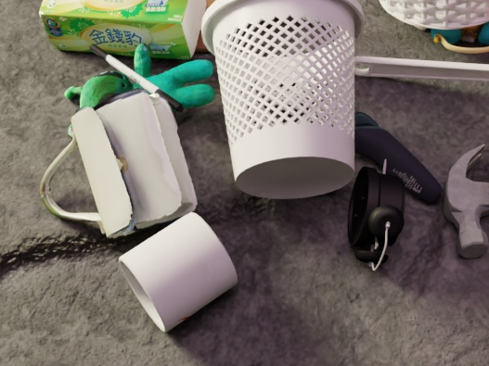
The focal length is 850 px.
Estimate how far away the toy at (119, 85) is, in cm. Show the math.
Edges: (67, 87), (206, 104)
True span across the view ≈ 17.1 cm
Apparent span = √((206 − 67)² + (104 − 87)²) = 140 px
Depth = focal length × true span ÷ apparent span = 850 × 17.1 ÷ 140 = 103.8 cm
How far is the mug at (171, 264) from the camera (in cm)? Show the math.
Edges: (137, 299), (221, 242)
True span across the view ≈ 10.8 cm
Apparent span = √((221 − 137)² + (299 − 242)²) = 102 px
Depth = focal length × true span ÷ apparent span = 850 × 10.8 ÷ 102 = 90.0 cm
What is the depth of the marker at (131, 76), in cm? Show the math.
Edges: (90, 45), (181, 110)
True span across the view ≈ 13.4 cm
Apparent span = √((181 − 90)² + (110 − 45)²) = 112 px
Depth = focal length × true span ÷ apparent span = 850 × 13.4 ÷ 112 = 101.7 cm
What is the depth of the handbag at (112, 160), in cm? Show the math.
Edges: (39, 194), (183, 150)
True span across the view ≈ 16.8 cm
Apparent span = √((183 − 39)² + (194 − 150)²) = 151 px
Depth = focal length × true span ÷ apparent span = 850 × 16.8 ÷ 151 = 94.6 cm
